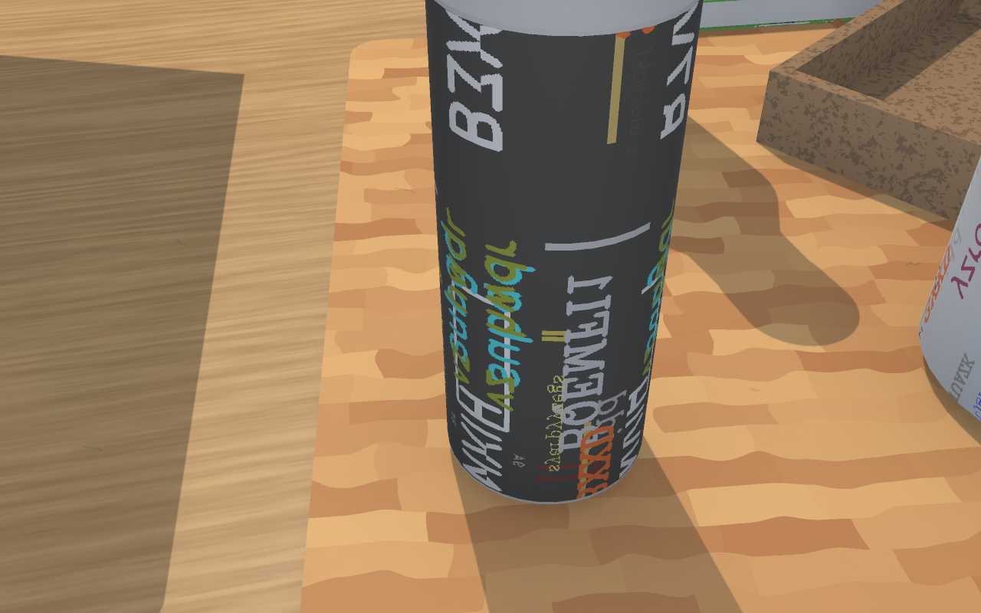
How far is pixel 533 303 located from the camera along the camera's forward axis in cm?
20.2

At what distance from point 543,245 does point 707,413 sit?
0.105 metres

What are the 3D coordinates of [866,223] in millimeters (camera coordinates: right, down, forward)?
(134, -30, 344)

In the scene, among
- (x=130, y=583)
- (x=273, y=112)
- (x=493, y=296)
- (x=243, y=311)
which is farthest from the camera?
(x=273, y=112)

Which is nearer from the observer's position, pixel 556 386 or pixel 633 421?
pixel 556 386

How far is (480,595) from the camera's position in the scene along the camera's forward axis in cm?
22.8

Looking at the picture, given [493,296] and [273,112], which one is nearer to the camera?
[493,296]

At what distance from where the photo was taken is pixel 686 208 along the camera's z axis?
35.2 cm

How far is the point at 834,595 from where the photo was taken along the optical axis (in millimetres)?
227

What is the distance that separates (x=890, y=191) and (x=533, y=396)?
0.204m

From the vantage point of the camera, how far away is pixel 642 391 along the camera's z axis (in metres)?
0.235

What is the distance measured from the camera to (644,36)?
0.167 metres

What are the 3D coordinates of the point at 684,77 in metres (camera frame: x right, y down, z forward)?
(0.037, -0.043, 0.182)

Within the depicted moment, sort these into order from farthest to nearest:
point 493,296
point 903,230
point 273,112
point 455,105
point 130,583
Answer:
point 273,112, point 903,230, point 130,583, point 493,296, point 455,105

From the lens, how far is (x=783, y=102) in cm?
37.0

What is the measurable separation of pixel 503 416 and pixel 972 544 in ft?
0.399

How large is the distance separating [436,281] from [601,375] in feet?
0.373

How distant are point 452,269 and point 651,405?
0.092 m

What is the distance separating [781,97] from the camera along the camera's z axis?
14.56 inches

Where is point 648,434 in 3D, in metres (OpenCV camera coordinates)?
(0.044, 0.036, 0.267)

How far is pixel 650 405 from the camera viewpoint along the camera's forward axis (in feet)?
0.903

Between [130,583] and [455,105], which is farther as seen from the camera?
[130,583]

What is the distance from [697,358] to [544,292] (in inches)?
4.17
